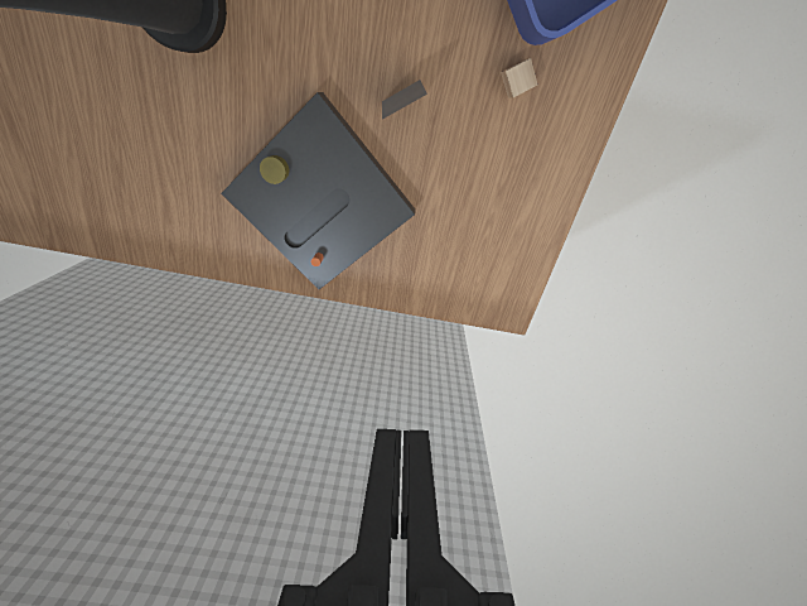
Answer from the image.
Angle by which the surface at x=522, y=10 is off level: 89°
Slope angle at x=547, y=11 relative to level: 0°
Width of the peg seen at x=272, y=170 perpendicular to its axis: 1.1 inches
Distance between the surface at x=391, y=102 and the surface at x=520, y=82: 5.1 inches
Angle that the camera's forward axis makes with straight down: 30°
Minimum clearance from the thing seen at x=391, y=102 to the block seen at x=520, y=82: 3.1 inches
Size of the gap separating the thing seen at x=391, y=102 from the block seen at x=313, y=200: 1.6 inches
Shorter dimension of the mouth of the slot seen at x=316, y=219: 0.9 inches
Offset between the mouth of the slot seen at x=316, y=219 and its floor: 0.3 inches
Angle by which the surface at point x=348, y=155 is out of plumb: 90°
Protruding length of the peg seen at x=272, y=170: 0.5 inches
